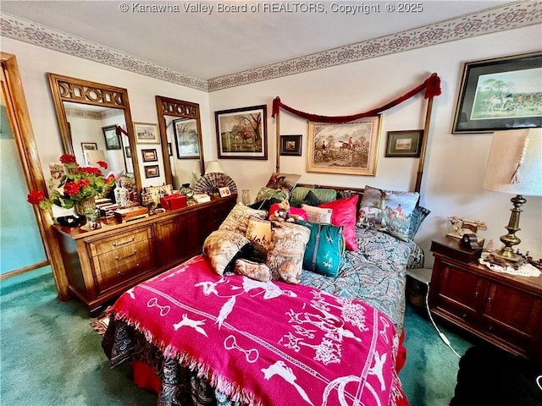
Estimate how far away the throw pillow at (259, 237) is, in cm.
176.4
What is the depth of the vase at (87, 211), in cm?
205.1
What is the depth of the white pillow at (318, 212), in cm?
202.9
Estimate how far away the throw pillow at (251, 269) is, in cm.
149.9
